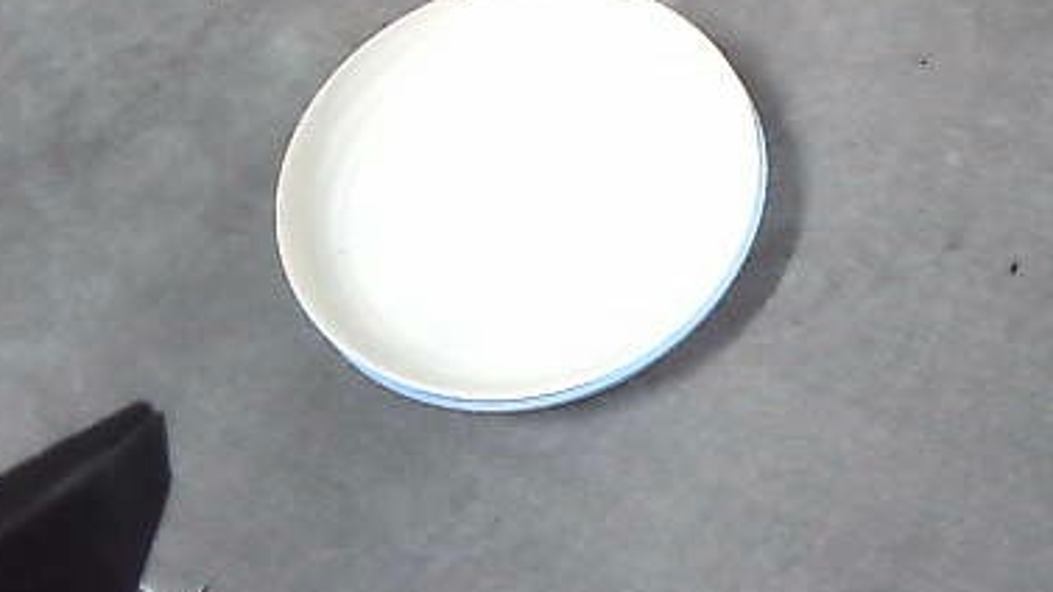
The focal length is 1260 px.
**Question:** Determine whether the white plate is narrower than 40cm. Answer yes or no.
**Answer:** yes

